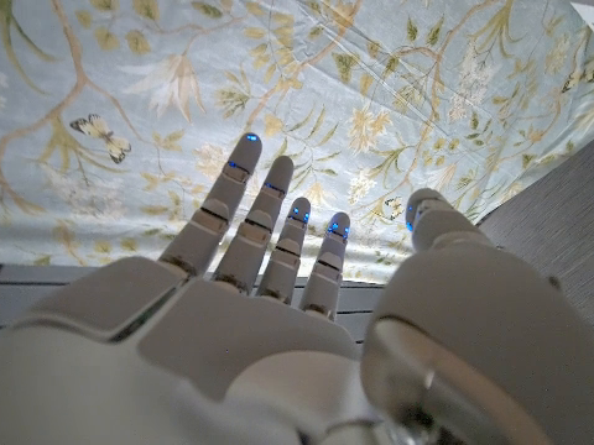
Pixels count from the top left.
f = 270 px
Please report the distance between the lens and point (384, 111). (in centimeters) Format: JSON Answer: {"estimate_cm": 58.0}
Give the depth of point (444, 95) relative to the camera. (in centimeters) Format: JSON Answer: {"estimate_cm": 60.2}
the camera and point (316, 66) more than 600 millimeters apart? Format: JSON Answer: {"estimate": false}
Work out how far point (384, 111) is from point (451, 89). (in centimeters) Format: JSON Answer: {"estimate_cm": 15.4}
